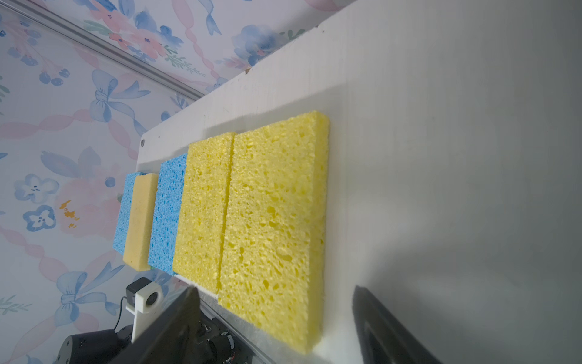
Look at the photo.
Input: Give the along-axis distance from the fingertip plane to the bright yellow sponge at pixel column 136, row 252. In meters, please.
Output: 0.130 metres
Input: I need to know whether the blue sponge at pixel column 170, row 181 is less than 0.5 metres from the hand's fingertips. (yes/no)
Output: yes
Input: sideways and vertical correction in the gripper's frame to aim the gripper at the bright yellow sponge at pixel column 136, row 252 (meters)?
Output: left: 0.182 metres and down: 0.102 metres
